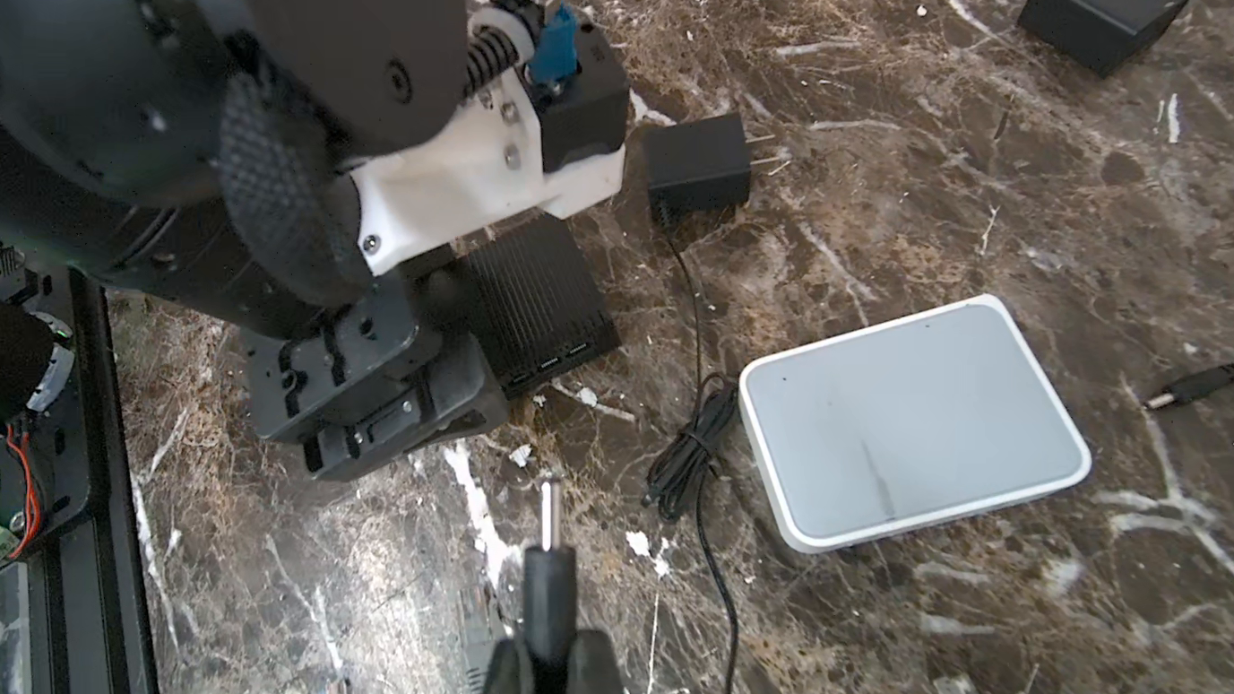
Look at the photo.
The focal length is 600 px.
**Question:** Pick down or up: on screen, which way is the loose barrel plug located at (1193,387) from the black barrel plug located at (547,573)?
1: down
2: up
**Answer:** 2

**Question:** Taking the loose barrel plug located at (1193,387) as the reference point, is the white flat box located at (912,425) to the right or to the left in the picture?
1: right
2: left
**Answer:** 2

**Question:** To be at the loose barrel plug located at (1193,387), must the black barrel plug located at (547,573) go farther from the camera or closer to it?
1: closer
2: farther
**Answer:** 2

